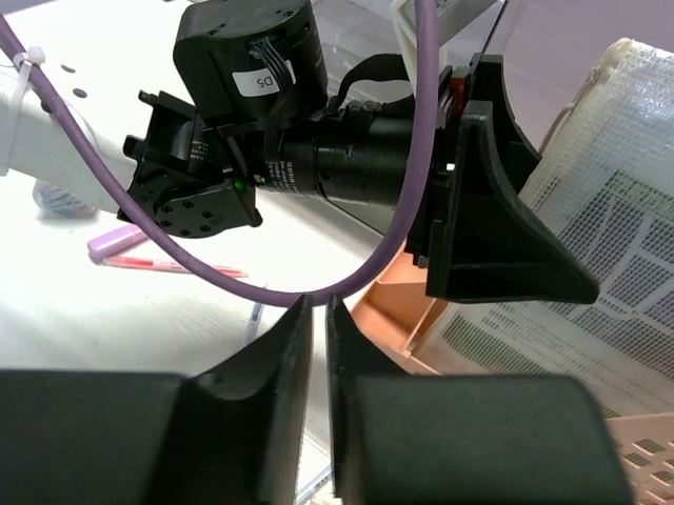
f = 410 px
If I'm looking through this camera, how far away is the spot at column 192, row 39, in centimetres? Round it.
19
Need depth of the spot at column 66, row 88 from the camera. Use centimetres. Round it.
22
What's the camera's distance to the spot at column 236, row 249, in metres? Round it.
0.48
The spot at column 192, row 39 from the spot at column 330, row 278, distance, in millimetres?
321
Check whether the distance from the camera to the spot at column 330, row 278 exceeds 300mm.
Yes.
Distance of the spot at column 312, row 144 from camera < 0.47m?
Yes.
